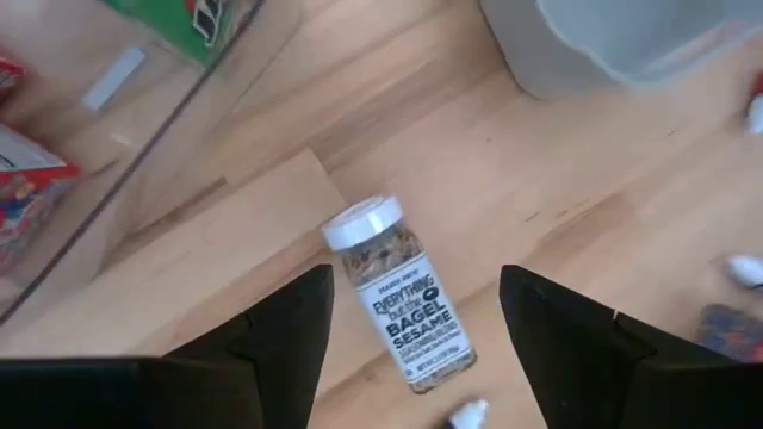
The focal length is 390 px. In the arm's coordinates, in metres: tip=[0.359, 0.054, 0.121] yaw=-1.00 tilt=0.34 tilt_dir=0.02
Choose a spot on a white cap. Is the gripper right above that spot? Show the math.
White cap: pixel (361, 222)
Where the gripper would land: (373, 244)
Offset right in the image ≈ -0.006 m
Offset up in the image ≈ 0.011 m
Image right, in the arm's axes = (cos(yaw), sin(yaw)) = (cos(-1.00), sin(-1.00)) = (0.540, -0.841)
Image up, in the arm's axes = (-sin(yaw), cos(yaw)) = (0.841, 0.540)
Move = offset right * image right + offset up * image up = -0.006 * (0.540, -0.841) + 0.011 * (0.841, 0.540) = (0.006, 0.011) m
Target = tip + move = (0.359, 0.054) + (0.006, 0.011) = (0.365, 0.065) m
Distance to move = sqrt(0.006^2 + 0.011^2) = 0.013 m
Lined up (within 0.02 m)? 0.013 < 0.02, so yes
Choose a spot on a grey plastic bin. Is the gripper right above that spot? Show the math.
Grey plastic bin: pixel (632, 41)
Where the gripper would land: (373, 244)
Offset right in the image ≈ 0.172 m
Offset up in the image ≈ 0.123 m
Image right, in the arm's axes = (cos(yaw), sin(yaw)) = (cos(-1.00), sin(-1.00)) = (0.540, -0.841)
Image up, in the arm's axes = (-sin(yaw), cos(yaw)) = (0.841, 0.540)
Move = offset right * image right + offset up * image up = 0.172 * (0.540, -0.841) + 0.123 * (0.841, 0.540) = (0.196, -0.078) m
Target = tip + move = (0.359, 0.054) + (0.196, -0.078) = (0.555, -0.024) m
Distance to move = sqrt(0.196^2 + (-0.078)^2) = 0.211 m
Lined up (within 0.02 m)? 0.211 >= 0.02, so no
